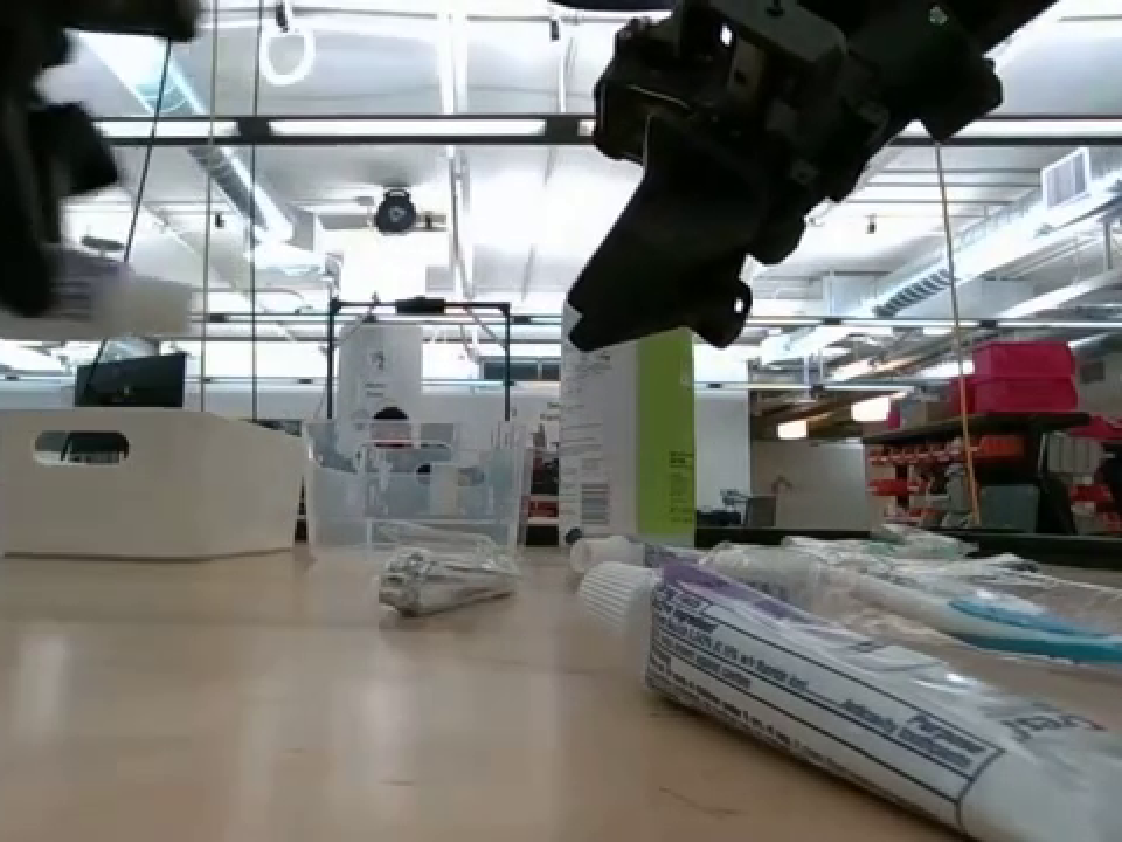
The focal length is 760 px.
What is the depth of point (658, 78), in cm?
32.6
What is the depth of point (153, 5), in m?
0.26
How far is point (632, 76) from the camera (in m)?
0.33
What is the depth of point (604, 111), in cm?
35.3
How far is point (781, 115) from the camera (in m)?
0.30
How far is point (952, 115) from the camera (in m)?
0.35
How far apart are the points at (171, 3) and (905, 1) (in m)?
0.29
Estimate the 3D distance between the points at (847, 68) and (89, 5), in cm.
24.5
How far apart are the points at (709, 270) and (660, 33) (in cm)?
10.0
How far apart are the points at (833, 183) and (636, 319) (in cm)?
9.7
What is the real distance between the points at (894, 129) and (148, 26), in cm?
29.9
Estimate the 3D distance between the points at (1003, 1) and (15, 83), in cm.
38.4
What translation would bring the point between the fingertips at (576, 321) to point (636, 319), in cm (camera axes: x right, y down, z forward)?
2.8, -0.3, 1.4
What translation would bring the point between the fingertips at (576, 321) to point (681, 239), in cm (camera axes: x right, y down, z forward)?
3.5, -2.7, -2.7
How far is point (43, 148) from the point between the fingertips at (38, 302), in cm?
5.5
